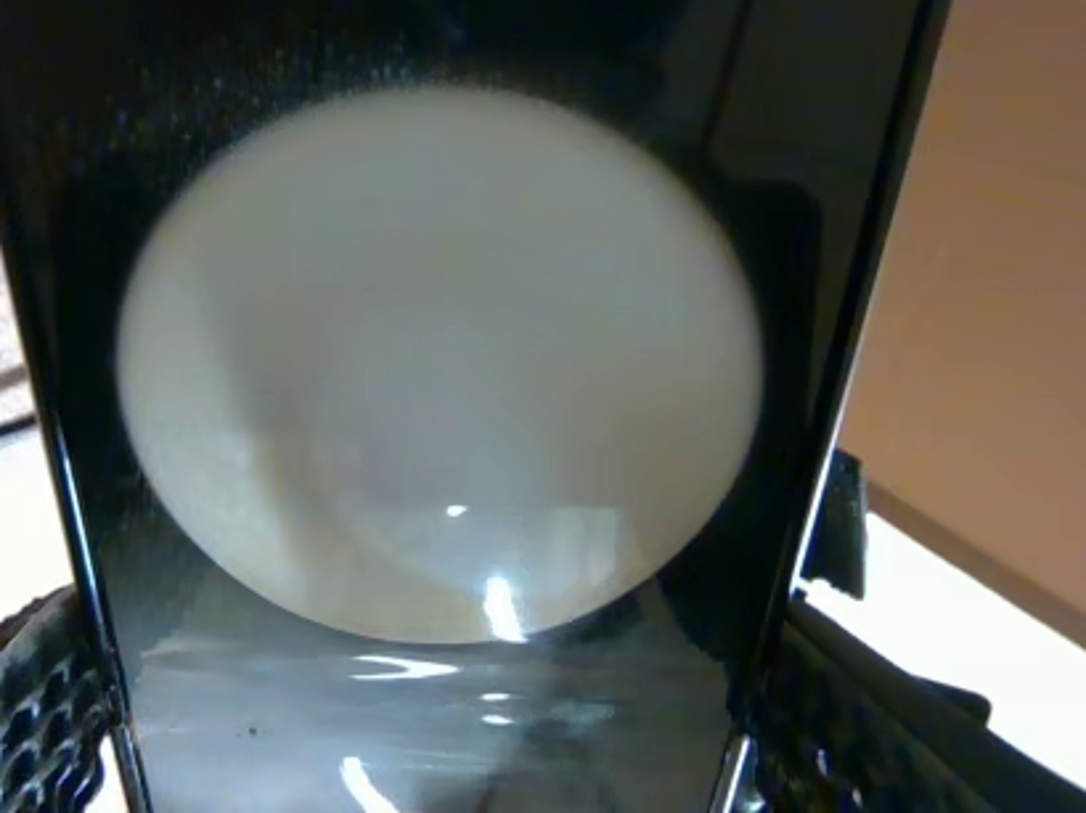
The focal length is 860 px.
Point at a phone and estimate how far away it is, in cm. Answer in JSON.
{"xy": [446, 387], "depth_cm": 7.3}
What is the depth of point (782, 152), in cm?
6.6
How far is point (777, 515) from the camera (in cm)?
8.0
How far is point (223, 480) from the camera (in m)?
0.079
